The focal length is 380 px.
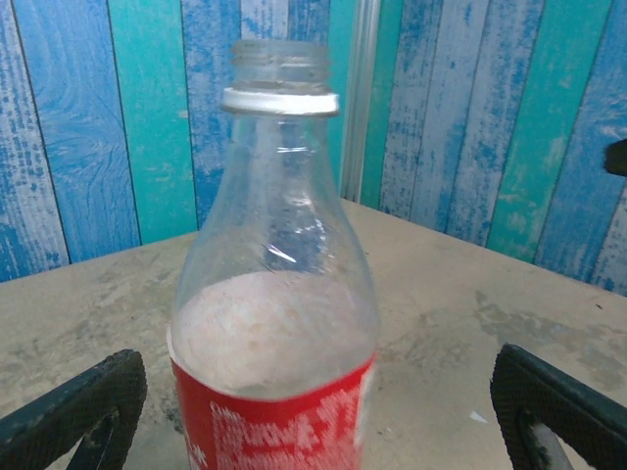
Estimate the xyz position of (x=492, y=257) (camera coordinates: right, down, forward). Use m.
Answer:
(0.277, 0.034, 0.596)

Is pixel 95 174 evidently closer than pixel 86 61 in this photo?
No

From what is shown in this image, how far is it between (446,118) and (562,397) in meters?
0.687

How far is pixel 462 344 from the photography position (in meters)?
0.394

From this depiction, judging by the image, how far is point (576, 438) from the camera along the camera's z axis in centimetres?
6.5

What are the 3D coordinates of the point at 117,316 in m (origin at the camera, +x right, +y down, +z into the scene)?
(-0.209, 0.086, 0.400)

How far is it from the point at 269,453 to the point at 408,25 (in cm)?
75.7

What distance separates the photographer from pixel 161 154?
1.826ft

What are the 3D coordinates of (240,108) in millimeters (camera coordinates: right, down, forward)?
(-18, -31, 94)

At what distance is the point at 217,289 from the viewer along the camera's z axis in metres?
0.109

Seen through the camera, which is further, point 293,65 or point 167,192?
point 167,192

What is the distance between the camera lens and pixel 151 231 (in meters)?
0.578

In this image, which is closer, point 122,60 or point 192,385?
point 192,385

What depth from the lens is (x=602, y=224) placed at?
1.814 ft

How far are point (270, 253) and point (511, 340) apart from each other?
387 millimetres

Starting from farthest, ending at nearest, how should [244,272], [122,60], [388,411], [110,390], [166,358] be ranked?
1. [122,60]
2. [166,358]
3. [388,411]
4. [244,272]
5. [110,390]

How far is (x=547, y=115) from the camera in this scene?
57.0cm

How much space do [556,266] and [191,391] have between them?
25.87 inches

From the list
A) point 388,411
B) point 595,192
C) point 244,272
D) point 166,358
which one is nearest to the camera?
point 244,272

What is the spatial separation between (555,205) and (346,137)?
0.417m

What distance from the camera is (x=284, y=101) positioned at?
91mm

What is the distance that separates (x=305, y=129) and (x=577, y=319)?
487 millimetres

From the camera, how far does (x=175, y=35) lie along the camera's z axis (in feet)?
1.709
